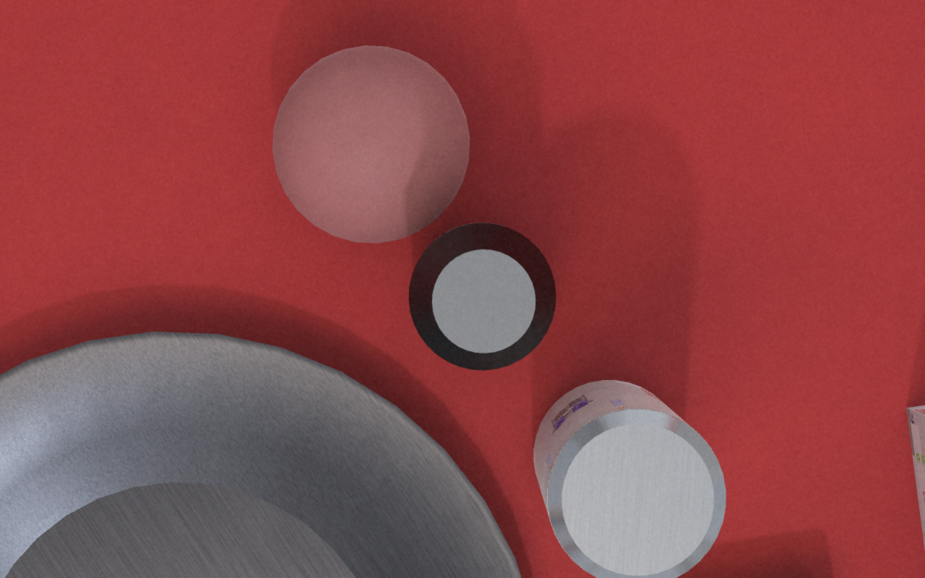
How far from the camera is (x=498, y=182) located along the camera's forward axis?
2.600 ft

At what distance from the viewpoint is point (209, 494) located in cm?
79.1

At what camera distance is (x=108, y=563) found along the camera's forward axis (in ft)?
2.598

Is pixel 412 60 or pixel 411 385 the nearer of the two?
pixel 412 60

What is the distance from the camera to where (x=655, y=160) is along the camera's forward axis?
79.2 centimetres

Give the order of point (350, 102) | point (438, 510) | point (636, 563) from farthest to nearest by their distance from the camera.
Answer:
point (438, 510) > point (350, 102) > point (636, 563)

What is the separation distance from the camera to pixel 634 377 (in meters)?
0.794

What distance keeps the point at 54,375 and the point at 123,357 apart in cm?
2.4

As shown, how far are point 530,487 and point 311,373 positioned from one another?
0.294 feet

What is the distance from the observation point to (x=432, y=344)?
2.261 feet

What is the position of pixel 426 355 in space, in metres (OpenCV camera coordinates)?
(-0.013, 0.024, 0.794)

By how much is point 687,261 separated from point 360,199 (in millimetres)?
130

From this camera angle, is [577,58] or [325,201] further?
[577,58]

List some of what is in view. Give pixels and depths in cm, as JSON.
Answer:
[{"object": "bottle", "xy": [482, 296], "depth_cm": 65.0}, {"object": "ball", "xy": [371, 144], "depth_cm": 72.5}]

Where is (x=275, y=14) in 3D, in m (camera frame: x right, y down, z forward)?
(-0.066, -0.097, 0.791)

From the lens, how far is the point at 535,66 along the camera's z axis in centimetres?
79.1

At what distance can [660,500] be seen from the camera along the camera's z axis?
0.661 m

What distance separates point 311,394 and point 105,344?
7.3cm
